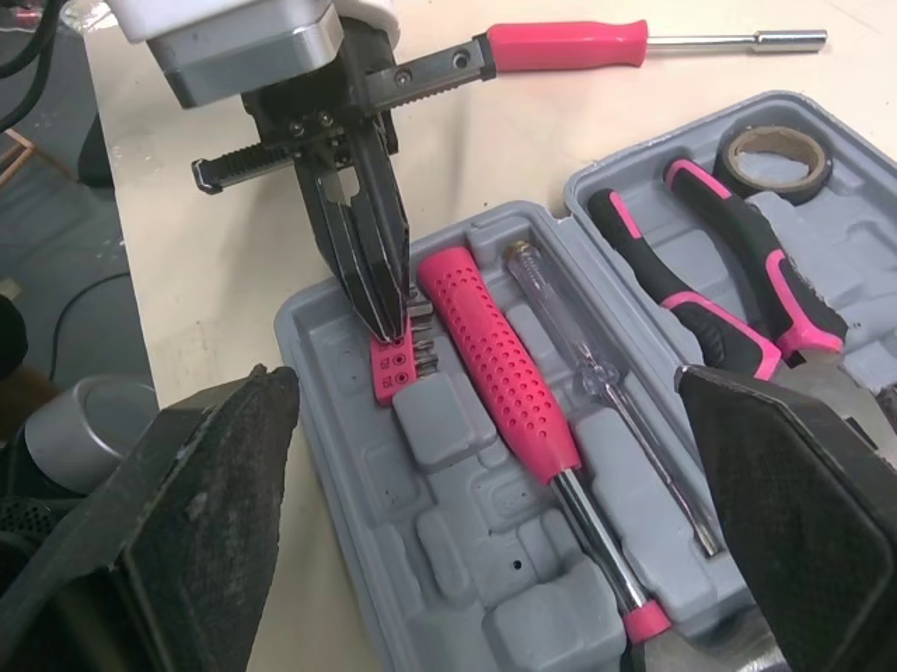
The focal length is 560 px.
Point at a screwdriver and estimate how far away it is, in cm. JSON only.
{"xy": [522, 405], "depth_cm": 18.3}
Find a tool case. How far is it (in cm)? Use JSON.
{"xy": [471, 573], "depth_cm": 16.6}
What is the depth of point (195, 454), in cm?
6.2
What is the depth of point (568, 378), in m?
0.197
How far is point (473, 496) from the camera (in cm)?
17.8
